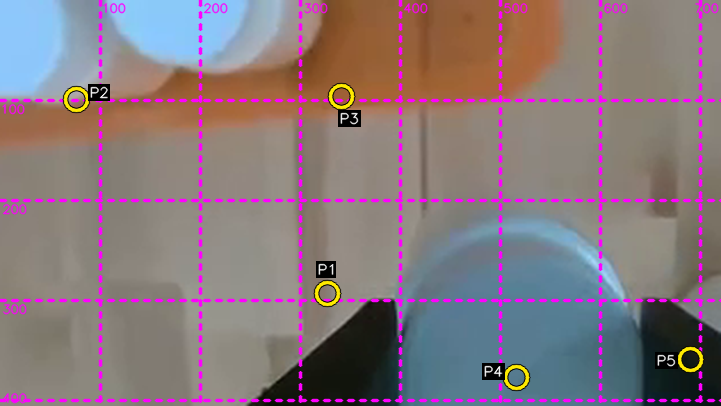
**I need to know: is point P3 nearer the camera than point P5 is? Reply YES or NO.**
NO

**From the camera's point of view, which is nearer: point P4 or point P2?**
point P4

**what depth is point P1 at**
11 inches

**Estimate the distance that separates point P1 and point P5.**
8 inches

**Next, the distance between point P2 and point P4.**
6 inches

